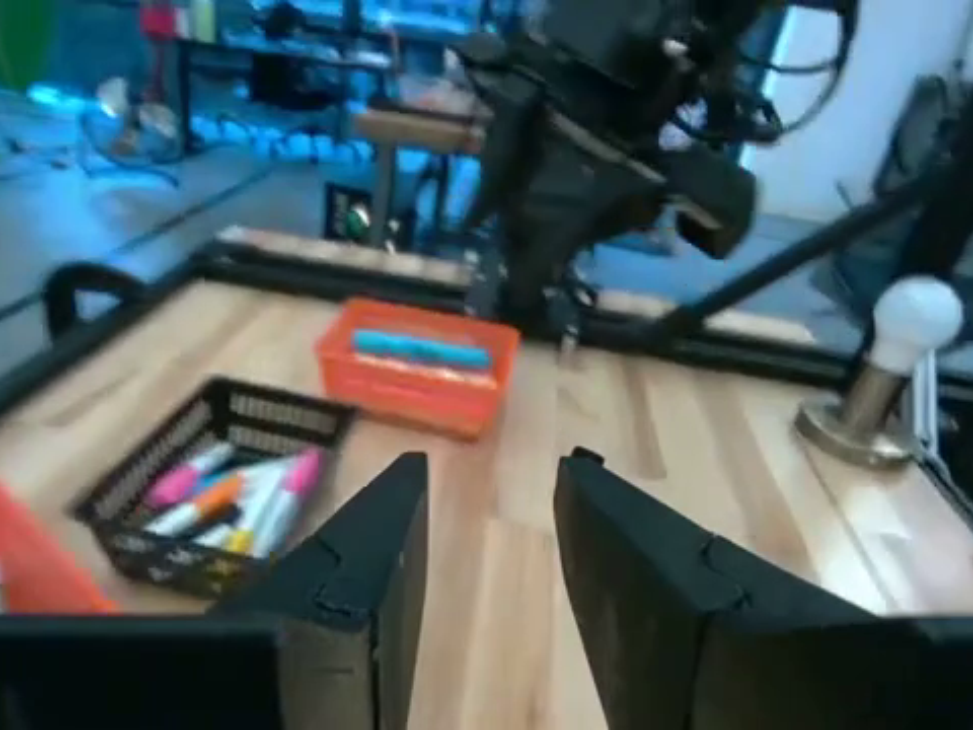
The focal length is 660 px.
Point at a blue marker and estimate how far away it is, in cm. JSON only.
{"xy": [446, 351], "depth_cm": 57.6}
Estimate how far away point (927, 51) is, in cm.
313.8
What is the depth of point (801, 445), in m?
0.571
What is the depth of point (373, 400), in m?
0.520
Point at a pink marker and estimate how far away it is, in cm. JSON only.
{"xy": [177, 483], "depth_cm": 39.5}
